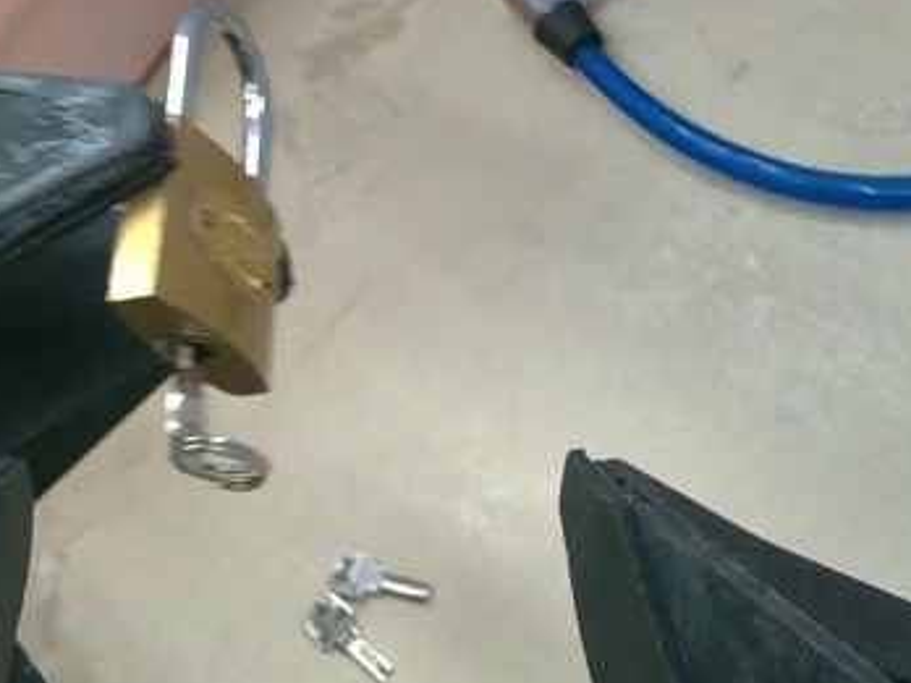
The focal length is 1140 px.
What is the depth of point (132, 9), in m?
0.606
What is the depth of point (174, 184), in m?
0.166
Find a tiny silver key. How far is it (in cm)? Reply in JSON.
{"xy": [336, 634], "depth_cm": 42.1}
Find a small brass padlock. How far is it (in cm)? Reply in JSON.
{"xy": [197, 268], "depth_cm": 16.6}
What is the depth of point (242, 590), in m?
0.452
